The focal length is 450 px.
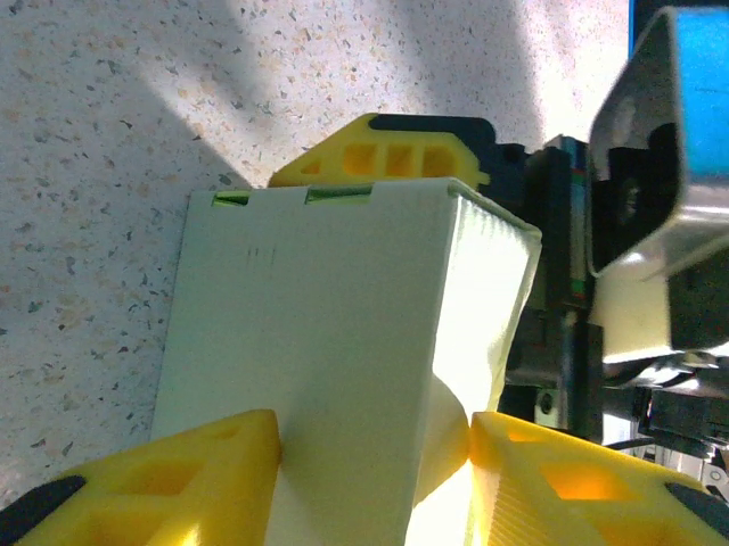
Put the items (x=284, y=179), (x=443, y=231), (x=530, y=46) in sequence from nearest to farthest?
(x=443, y=231) → (x=284, y=179) → (x=530, y=46)

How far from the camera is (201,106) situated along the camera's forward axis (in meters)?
0.14

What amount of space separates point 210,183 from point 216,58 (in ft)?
0.14

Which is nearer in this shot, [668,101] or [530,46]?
[668,101]

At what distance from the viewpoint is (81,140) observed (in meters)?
0.12

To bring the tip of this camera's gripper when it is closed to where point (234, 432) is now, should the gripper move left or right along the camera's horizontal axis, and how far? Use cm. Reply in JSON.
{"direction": "left", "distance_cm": 2.5}

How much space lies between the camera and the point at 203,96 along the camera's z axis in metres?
0.14

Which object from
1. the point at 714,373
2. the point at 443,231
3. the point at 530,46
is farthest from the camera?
the point at 530,46

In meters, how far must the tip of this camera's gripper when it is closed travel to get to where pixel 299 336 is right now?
0.03

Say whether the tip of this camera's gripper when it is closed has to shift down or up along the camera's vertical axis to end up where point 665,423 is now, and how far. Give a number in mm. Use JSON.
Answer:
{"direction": "down", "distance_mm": 98}

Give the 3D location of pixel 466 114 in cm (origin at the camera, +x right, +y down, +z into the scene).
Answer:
(6.1, -9.5, 26.6)

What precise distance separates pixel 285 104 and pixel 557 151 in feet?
0.32

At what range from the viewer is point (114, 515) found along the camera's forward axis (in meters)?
0.06

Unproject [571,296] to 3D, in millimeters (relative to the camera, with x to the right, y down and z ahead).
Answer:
(59, 7, 125)

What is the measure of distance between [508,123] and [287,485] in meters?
0.29

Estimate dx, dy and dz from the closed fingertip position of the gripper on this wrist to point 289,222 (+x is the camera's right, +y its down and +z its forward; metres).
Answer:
(-0.019, -0.046, 0.012)

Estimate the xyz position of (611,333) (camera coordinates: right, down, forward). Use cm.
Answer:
(7.1, 1.8, 12.7)

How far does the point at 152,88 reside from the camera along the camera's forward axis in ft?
0.43

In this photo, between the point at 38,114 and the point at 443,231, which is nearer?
the point at 443,231

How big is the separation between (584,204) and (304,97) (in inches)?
4.34

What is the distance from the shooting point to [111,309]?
129mm

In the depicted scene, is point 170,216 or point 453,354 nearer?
point 453,354

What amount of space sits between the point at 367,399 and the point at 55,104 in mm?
110

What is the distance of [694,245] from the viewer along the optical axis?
81 millimetres

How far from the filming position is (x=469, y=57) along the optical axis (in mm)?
262

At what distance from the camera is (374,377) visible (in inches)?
3.25

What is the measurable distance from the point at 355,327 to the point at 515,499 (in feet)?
0.13
